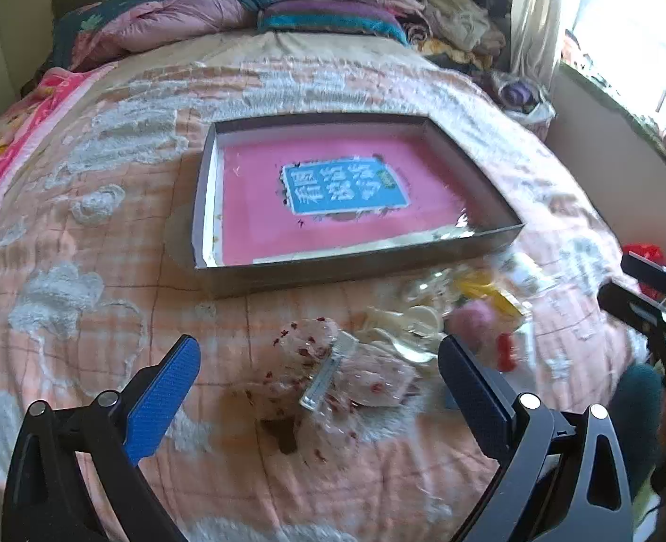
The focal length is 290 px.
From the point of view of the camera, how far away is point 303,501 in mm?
146

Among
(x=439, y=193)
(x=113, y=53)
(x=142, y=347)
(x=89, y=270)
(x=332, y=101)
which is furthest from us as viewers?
(x=113, y=53)

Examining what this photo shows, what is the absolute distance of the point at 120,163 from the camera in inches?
11.68

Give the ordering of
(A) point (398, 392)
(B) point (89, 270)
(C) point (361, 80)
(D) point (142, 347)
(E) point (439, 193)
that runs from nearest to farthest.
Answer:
1. (A) point (398, 392)
2. (D) point (142, 347)
3. (B) point (89, 270)
4. (E) point (439, 193)
5. (C) point (361, 80)

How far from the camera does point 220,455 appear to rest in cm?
15.4

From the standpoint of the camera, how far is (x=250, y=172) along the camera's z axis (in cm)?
30.1

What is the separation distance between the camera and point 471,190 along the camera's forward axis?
0.317 meters

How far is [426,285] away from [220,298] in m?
0.160

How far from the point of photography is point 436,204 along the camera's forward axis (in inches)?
11.83

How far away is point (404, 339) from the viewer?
0.188m

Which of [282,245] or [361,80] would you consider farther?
[361,80]

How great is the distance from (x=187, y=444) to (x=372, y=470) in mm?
126

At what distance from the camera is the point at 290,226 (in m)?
0.260

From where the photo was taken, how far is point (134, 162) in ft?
0.980

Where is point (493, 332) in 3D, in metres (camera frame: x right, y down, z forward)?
(0.134, 0.052, 0.211)

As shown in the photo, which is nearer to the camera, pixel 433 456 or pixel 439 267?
pixel 433 456

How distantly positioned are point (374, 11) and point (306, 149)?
41.99 inches

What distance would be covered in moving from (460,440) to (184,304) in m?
0.237

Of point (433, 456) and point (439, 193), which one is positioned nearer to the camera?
point (433, 456)

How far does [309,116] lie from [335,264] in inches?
9.11

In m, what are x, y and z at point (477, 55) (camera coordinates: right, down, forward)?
(0.912, -1.292, 1.242)

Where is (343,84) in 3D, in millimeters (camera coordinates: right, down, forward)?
(26, -375, 501)

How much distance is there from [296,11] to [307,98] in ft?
2.595
